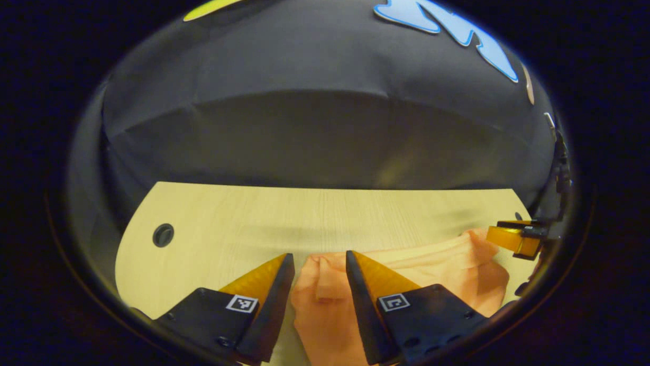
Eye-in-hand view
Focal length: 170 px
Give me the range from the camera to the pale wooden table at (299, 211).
Somewhere near 26.0 cm.

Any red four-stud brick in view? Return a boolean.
false

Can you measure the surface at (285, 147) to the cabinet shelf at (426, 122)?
This photo doesn't show any cabinet shelf.

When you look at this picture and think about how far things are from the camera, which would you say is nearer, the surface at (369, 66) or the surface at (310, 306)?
The surface at (310, 306) is closer to the camera.

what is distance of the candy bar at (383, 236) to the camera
This photo doesn't show any candy bar.

